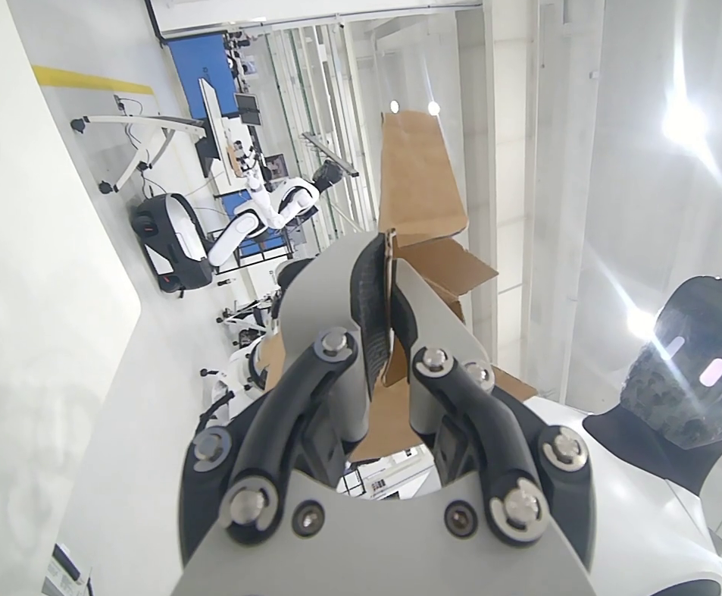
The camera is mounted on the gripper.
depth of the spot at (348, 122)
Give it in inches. 239.8 in.
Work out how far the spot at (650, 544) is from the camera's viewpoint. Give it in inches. 12.2 in.
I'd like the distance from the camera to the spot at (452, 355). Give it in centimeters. 9.2 cm.
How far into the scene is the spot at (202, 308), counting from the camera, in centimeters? 381.0 cm.
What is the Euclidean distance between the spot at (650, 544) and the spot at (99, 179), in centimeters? 296.4 cm.
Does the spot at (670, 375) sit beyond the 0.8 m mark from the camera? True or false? False.
